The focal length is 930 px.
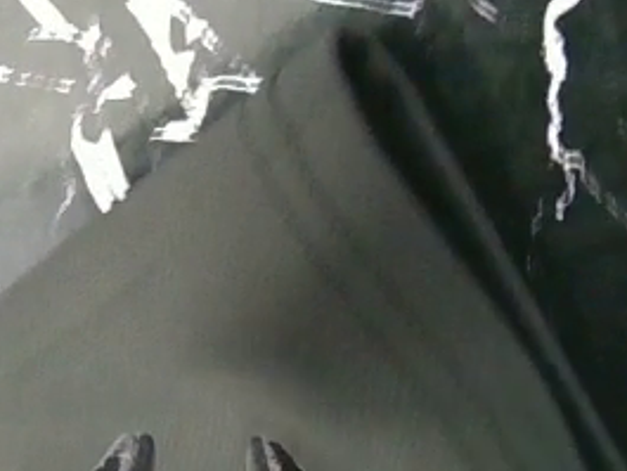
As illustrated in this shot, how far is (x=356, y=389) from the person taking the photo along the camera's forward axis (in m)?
0.16

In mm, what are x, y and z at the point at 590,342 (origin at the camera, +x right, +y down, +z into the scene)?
(40, 16, 140)

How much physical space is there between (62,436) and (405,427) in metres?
0.09

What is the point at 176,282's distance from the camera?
0.567 feet

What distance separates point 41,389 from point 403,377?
8.8cm

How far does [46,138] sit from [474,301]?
0.09m

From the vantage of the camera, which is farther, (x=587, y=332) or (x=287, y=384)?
(x=287, y=384)

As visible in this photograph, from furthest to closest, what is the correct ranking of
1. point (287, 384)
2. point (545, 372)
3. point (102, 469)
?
1. point (287, 384)
2. point (545, 372)
3. point (102, 469)

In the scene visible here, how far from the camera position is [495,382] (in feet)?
0.49

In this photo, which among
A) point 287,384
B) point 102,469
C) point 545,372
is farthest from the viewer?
point 287,384

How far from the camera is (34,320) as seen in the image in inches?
7.61

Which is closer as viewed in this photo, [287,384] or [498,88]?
[498,88]

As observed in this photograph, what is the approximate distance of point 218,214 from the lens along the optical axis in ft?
0.54

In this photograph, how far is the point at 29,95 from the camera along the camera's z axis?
0.18m

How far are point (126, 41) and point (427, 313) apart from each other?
69 millimetres

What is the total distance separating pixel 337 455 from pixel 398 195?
0.05m

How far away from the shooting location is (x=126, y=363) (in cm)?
18.6

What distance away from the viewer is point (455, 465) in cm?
15.7

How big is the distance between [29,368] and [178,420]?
4.0 cm

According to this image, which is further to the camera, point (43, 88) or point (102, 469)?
point (43, 88)

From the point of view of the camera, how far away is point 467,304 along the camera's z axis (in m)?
0.15

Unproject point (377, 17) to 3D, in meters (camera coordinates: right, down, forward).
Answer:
(0.009, -0.031, 0.141)

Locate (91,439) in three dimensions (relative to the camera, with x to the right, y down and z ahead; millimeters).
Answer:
(-49, 45, 198)
